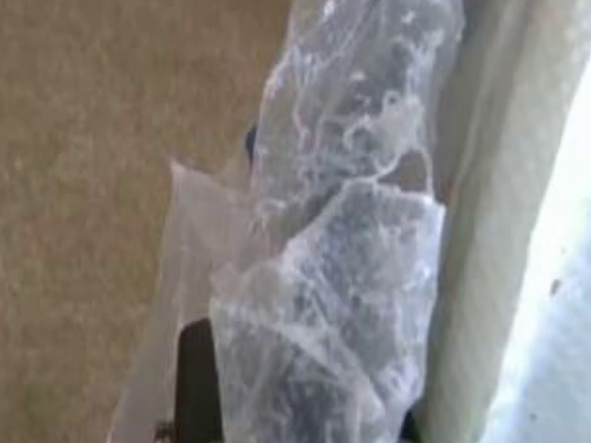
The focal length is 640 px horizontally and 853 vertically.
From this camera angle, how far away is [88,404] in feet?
1.30

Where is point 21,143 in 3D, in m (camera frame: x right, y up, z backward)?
(-0.208, 0.045, -0.472)

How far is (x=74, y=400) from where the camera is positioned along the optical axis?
393 millimetres

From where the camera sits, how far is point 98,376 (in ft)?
1.34

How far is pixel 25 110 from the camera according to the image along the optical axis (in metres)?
0.49

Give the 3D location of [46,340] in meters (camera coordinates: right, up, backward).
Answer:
(-0.164, -0.058, -0.404)

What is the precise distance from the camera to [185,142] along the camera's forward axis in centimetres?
54.9

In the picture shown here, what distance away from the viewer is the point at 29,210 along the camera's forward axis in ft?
1.47

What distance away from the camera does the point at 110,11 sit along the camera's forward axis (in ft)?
1.93

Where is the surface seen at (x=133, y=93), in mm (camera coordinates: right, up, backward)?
(-140, 82, -550)

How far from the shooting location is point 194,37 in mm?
621

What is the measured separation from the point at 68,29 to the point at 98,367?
251mm

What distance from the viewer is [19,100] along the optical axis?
0.49 m
